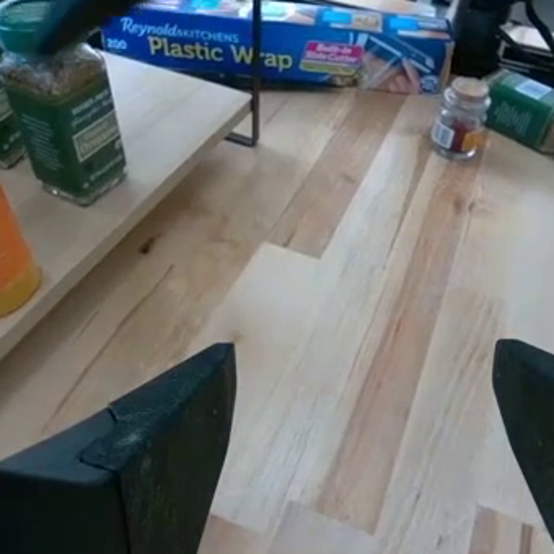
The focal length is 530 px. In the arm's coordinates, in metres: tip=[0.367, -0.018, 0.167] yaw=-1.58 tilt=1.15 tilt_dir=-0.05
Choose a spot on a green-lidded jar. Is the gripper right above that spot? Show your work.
Green-lidded jar: pixel (56, 83)
Going straight down, the gripper lands: below the picture
Gap right in the picture ≈ -0.138 m
Gap up in the picture ≈ 0.194 m
Picture right, in the arm's axes = (cos(yaw), sin(yaw)) = (cos(-1.58), sin(-1.58)) = (-0.009, -1.000)
Picture up, in the arm's axes = (-sin(yaw), cos(yaw)) = (1.000, -0.009)
Move = gap right × picture right + gap up × picture up = -0.138 × (-0.009, -1.000) + 0.194 × (1.000, -0.009) = (0.195, 0.136) m
Goal = tip + move = (0.367, -0.018) + (0.195, 0.136) = (0.562, 0.118) m
Distance to move = √(0.195² + 0.136²) = 0.238 m
Lined up (within 0.02 m)? 0.238 ≥ 0.02, so no
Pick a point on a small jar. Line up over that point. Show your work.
Small jar: pixel (458, 129)
Going straight down, the gripper lands: below the picture
Gap right in the picture ≈ 0.124 m
Gap up in the picture ≈ 0.341 m
Picture right, in the arm's axes = (cos(yaw), sin(yaw)) = (cos(-1.58), sin(-1.58)) = (-0.009, -1.000)
Picture up, in the arm's axes = (-sin(yaw), cos(yaw)) = (1.000, -0.009)
Move = gap right × picture right + gap up × picture up = 0.124 × (-0.009, -1.000) + 0.341 × (1.000, -0.009) = (0.340, -0.127) m
Goal = tip + move = (0.367, -0.018) + (0.340, -0.127) = (0.707, -0.145) m
Distance to move = √(0.340² + (-0.127)²) = 0.363 m
Already lined up (within 0.02 m)? 0.363 ≥ 0.02, so no
